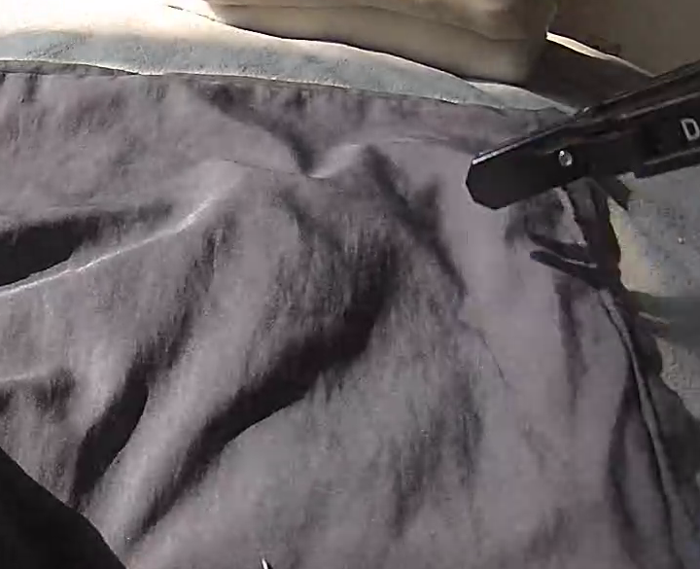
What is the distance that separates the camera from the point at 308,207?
0.281m

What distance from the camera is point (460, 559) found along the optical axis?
0.170 m

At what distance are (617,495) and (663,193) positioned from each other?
0.255 meters

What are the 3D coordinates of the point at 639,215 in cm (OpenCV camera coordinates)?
(15.4, -4.1, 36.5)

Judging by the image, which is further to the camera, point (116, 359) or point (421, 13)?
point (421, 13)

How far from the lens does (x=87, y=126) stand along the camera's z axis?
0.319m

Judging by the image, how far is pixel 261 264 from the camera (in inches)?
9.65

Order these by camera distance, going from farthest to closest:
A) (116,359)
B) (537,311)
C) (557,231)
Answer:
(557,231)
(537,311)
(116,359)

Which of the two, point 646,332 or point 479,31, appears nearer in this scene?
point 646,332

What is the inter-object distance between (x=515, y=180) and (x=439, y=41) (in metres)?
0.301

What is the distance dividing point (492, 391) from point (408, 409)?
0.100ft

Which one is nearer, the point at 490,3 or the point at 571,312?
the point at 571,312

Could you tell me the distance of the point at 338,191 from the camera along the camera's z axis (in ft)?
0.971

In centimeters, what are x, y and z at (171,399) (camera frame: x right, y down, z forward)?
(-4.8, 3.1, 19.1)

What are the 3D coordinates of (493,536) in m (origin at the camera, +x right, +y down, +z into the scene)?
(0.039, 0.063, 0.178)

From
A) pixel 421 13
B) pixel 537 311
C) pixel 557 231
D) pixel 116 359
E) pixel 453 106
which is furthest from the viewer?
pixel 421 13

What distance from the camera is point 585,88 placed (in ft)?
1.740

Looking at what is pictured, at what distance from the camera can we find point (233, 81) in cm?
36.4

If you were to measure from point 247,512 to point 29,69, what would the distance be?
0.274 m

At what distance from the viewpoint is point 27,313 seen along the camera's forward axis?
209mm

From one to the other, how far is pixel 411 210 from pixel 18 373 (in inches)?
6.72

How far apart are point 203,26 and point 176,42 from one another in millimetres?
47

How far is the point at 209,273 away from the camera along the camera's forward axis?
0.769 ft
